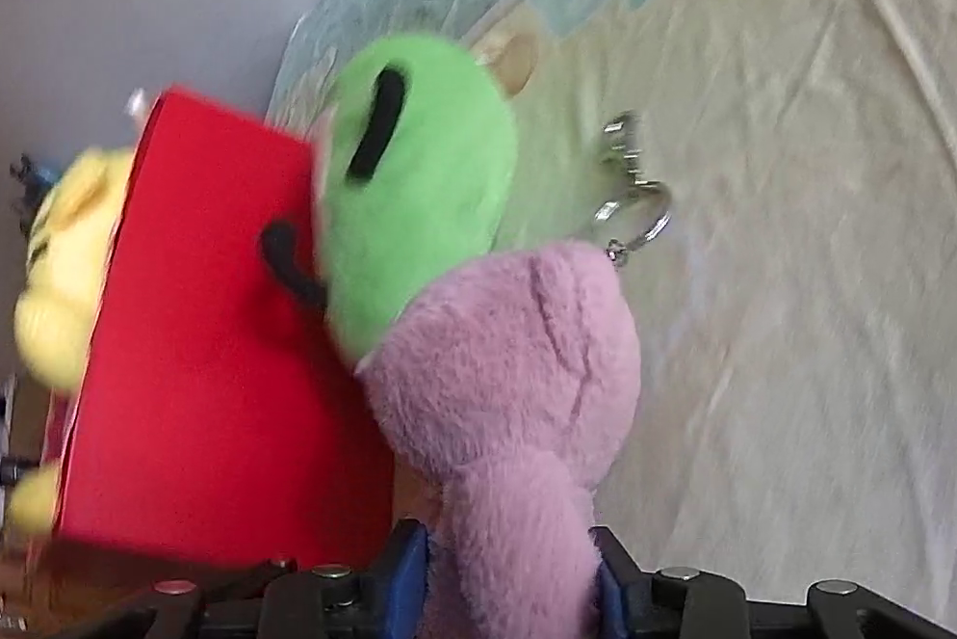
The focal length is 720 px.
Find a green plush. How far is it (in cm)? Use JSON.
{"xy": [414, 134], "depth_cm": 21.8}
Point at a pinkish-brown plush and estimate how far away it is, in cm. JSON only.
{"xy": [504, 382], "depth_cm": 13.2}
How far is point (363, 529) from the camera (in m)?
0.267
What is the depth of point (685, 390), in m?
0.178
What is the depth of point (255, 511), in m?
0.242
